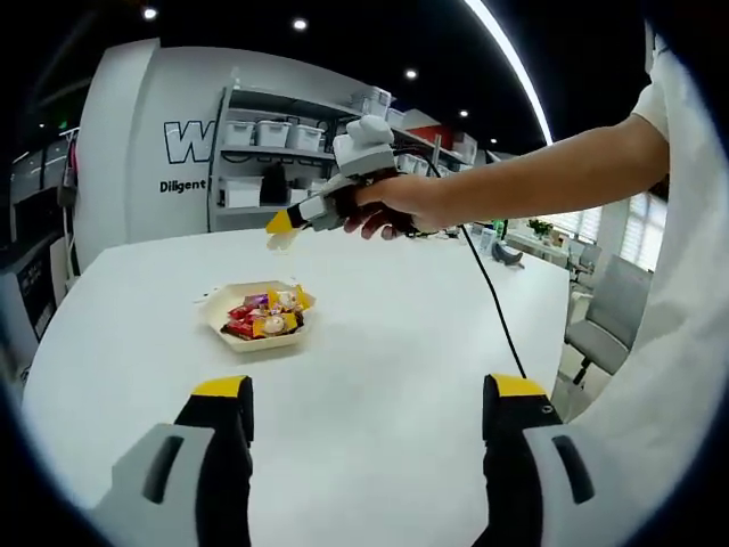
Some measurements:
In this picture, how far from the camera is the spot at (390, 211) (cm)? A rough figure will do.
The camera is 30 cm from the spot at (390, 211).
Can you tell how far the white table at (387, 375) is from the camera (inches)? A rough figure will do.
Somewhere near 13 in.
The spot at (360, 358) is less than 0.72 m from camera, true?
Yep
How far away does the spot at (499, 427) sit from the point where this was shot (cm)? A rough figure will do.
The spot at (499, 427) sits about 6 cm away.
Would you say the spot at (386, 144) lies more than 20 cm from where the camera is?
Yep
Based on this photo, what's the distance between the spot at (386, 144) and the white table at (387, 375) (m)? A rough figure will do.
The distance is about 0.31 m.
